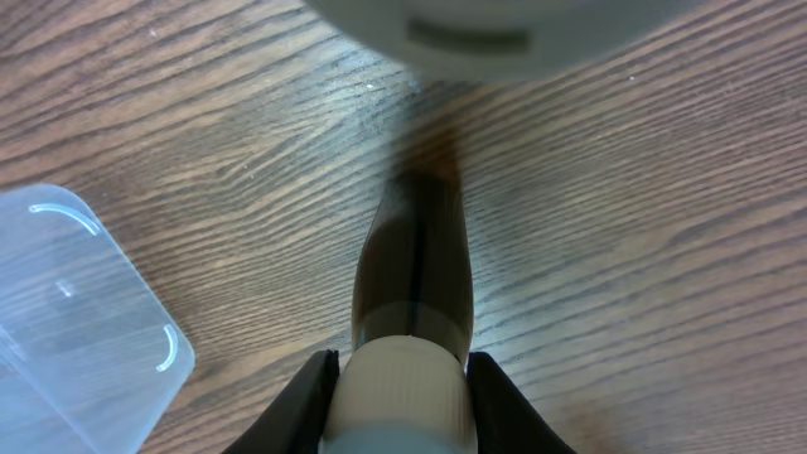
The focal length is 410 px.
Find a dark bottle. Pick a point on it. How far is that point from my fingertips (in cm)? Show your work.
Where the fingertips would meet: pixel (399, 375), depth ≈ 9.5 cm
Dark bottle: pixel (412, 294), depth ≈ 9.9 cm
Ahead = object depth - fingertip depth = 9.9 - 9.5 = 0.4 cm
Right of the fingertips ≈ 0.3 cm
Down from the fingertips ≈ -1.8 cm
Distance = sqrt(ahead^2 + right^2 + down^2) = sqrt(0.4^2 + 0.3^2 + (-1.8)^2) = 1.9 cm
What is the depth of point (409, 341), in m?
0.08
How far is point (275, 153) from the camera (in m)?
0.17
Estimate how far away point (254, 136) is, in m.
0.17
